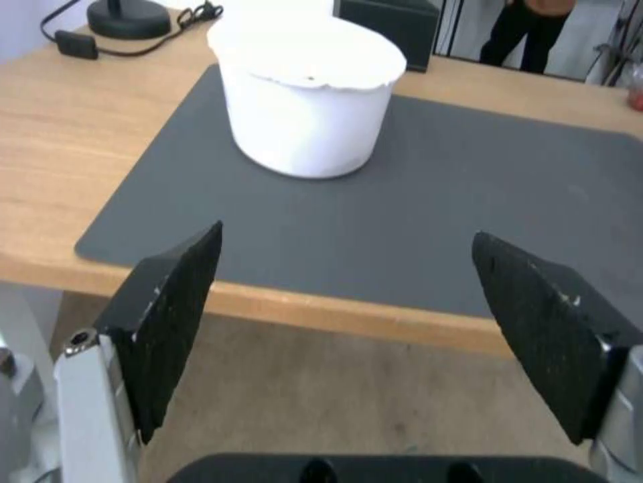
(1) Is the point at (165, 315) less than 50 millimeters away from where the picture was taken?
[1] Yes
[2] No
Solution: 2
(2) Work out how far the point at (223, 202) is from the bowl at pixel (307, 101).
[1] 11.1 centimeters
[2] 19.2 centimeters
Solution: 1
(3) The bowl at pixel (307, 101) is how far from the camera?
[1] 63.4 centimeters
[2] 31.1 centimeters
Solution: 2
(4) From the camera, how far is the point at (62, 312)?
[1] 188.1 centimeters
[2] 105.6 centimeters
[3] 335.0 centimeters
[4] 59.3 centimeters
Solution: 2
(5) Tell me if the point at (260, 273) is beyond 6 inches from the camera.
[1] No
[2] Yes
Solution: 2
